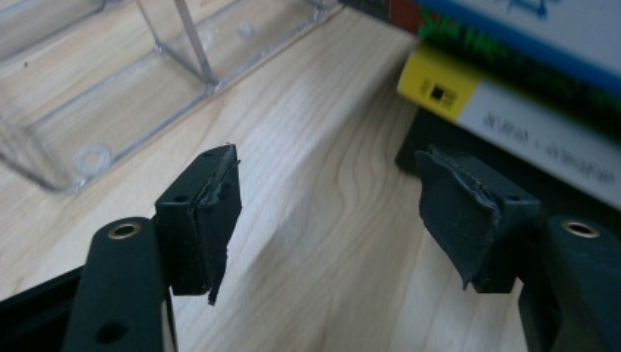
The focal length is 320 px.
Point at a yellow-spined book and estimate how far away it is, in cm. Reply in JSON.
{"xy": [513, 116], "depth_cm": 8.5}
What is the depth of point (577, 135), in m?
0.079
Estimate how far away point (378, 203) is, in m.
0.128
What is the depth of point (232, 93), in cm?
15.7
